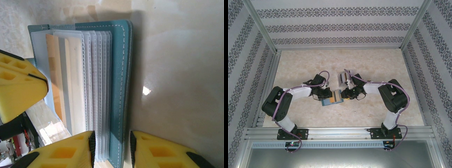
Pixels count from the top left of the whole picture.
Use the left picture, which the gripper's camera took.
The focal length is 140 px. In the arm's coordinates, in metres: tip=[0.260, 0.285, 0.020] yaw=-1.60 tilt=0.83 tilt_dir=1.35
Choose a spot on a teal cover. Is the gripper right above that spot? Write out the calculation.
Teal cover: pixel (120, 70)
Spot straight below the gripper: (114, 136)
Offset right in the image ≈ 0.005 m
Offset up in the image ≈ 0.046 m
Image right, in the arm's axes = (cos(yaw), sin(yaw)) = (cos(-1.60), sin(-1.60)) = (-0.029, -1.000)
Image up, in the arm's axes = (-sin(yaw), cos(yaw)) = (1.000, -0.029)
Move = offset right * image right + offset up * image up = 0.005 * (-0.029, -1.000) + 0.046 * (1.000, -0.029) = (0.046, -0.006) m
Target = tip + move = (0.260, 0.285) + (0.046, -0.006) = (0.306, 0.279) m
Distance to move = sqrt(0.046^2 + (-0.006)^2) = 0.046 m
Lined up (within 0.02 m)? 0.046 >= 0.02, so no
